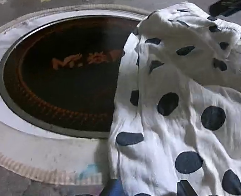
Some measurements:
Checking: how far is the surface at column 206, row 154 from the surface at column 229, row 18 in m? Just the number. 0.341
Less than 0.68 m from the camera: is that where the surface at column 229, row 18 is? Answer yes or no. Yes
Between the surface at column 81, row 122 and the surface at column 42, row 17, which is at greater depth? surface at column 42, row 17
